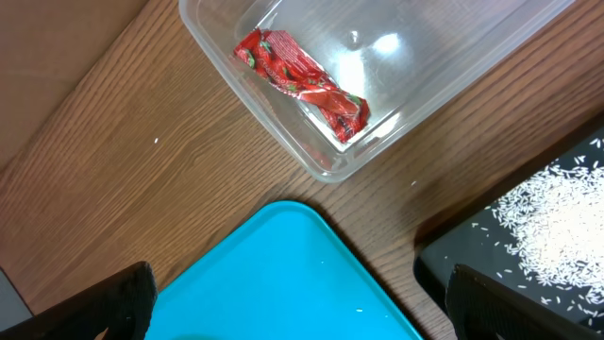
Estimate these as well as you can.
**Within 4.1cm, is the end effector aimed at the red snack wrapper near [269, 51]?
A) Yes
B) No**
B)

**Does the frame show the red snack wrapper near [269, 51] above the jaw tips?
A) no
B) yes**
B)

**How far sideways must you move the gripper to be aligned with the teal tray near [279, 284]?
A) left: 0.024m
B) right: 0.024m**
A)

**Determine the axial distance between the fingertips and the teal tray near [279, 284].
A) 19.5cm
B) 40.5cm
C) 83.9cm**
A)

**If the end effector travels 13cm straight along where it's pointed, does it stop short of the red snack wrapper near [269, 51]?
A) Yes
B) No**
A)

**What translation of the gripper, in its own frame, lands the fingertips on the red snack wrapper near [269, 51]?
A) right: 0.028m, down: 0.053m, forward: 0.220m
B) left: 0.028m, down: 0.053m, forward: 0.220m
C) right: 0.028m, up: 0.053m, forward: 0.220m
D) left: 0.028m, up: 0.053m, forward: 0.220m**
D)

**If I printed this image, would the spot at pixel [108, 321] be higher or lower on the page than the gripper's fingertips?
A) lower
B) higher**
A)

